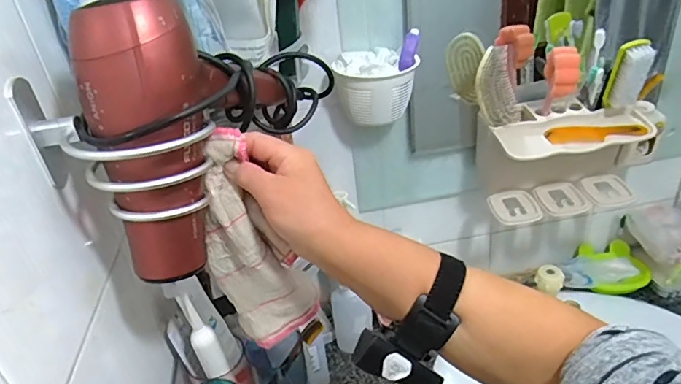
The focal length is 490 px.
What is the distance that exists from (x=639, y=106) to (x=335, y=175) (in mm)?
482

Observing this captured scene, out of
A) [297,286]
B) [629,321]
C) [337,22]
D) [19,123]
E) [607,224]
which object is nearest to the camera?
[19,123]

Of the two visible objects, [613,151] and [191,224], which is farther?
[613,151]

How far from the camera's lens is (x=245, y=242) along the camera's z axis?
0.417 meters

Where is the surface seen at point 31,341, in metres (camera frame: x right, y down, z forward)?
(-0.195, 0.094, 0.310)

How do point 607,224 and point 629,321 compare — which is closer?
point 629,321

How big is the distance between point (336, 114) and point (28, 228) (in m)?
0.474

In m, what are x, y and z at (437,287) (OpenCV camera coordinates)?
(0.073, 0.072, 0.369)

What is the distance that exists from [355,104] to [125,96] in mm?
396

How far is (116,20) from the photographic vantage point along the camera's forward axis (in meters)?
0.322

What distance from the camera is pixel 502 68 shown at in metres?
0.686

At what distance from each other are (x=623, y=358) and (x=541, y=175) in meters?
0.526

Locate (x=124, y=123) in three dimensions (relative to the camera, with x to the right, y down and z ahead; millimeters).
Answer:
(-149, -47, 339)

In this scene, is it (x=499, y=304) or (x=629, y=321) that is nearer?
(x=499, y=304)

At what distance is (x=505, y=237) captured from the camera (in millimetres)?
913

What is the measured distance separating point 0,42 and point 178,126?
129 millimetres

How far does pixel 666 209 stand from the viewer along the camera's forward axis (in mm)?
903

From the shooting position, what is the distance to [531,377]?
353 mm

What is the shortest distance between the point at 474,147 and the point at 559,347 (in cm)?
50.1

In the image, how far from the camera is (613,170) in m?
0.804

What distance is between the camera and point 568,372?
12.70 inches

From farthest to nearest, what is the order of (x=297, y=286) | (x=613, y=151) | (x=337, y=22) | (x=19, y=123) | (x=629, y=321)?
(x=629, y=321), (x=613, y=151), (x=337, y=22), (x=297, y=286), (x=19, y=123)

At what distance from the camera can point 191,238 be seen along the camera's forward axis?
38.0 cm
